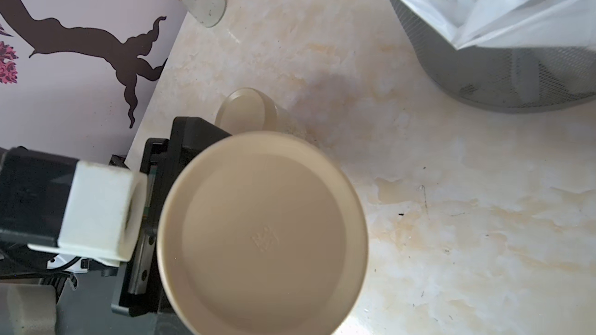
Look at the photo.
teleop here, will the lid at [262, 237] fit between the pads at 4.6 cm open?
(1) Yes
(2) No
2
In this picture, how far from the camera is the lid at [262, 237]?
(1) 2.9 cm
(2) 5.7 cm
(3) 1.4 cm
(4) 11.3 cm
4
